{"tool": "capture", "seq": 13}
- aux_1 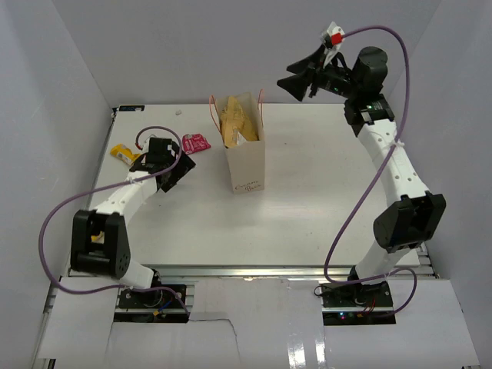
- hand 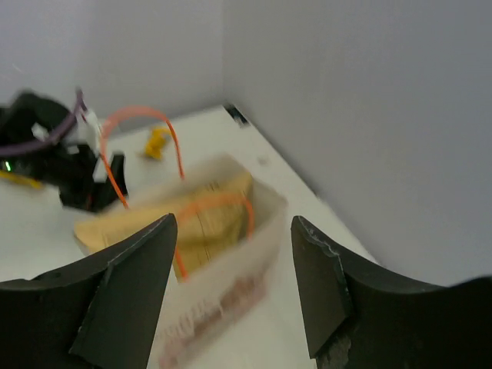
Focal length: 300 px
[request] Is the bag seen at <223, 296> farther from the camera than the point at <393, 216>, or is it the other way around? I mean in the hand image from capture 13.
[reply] point at <393, 216>
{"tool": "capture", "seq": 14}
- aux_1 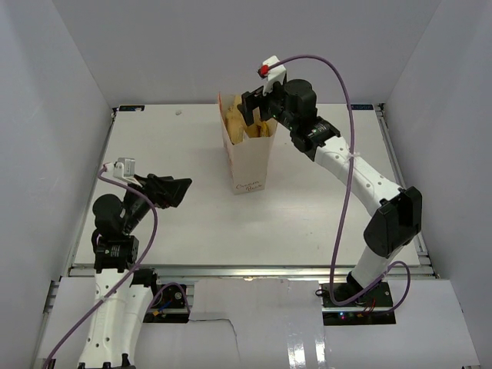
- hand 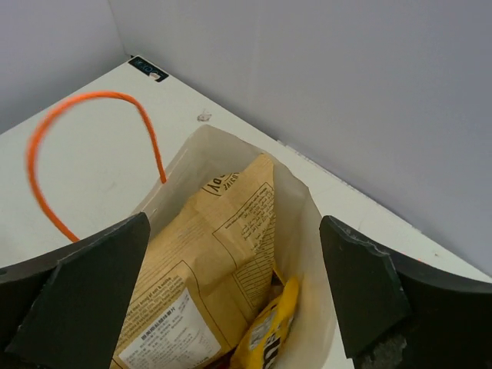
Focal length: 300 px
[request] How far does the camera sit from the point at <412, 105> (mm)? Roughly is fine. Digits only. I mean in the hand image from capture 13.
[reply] 424
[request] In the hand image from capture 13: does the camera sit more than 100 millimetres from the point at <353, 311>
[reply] no
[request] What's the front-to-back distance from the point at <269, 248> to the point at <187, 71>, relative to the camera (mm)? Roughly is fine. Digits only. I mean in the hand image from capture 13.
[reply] 456
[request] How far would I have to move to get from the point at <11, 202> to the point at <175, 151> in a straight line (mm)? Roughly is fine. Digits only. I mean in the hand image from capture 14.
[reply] 294
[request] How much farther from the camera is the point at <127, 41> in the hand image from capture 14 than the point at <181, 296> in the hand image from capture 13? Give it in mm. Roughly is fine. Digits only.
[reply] 432
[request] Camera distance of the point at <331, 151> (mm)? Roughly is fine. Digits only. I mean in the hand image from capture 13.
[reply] 622
